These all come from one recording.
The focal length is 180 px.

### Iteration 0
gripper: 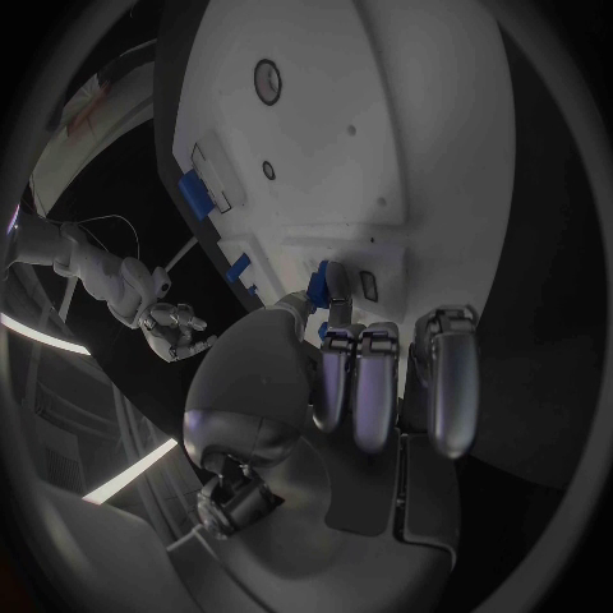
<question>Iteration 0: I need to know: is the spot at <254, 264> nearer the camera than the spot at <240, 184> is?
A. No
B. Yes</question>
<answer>A</answer>
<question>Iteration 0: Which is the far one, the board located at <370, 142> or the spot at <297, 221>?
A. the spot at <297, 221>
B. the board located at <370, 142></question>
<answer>A</answer>

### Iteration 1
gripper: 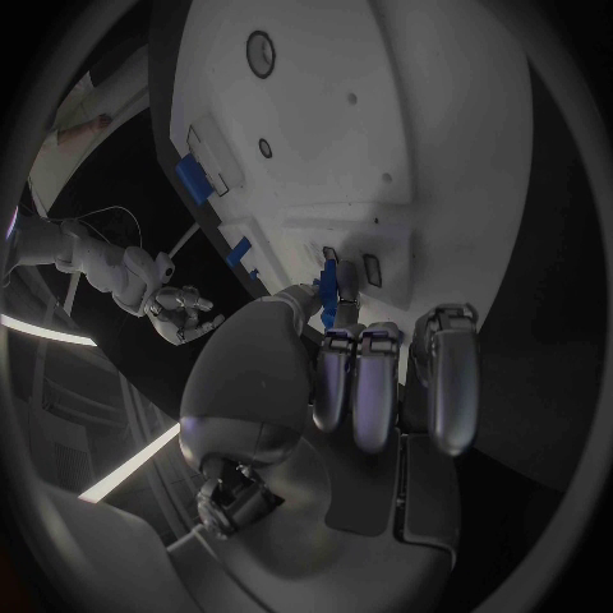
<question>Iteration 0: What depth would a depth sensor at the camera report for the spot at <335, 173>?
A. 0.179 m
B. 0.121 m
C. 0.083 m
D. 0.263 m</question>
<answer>C</answer>
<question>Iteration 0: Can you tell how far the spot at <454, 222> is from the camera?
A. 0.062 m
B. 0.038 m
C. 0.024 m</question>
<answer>A</answer>
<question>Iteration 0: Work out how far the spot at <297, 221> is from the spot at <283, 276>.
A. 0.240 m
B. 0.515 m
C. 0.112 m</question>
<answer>C</answer>
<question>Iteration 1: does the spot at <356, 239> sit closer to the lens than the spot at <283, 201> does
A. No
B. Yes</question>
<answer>B</answer>
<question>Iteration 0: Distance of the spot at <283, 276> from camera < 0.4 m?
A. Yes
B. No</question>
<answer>A</answer>
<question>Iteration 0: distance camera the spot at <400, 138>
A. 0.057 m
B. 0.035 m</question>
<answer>A</answer>
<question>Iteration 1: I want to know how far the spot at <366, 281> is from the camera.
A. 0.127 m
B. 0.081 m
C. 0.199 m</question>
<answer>A</answer>
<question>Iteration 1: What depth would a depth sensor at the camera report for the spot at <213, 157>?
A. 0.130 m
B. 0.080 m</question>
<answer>A</answer>
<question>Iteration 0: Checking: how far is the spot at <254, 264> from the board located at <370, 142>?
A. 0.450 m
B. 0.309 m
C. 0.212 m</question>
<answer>C</answer>
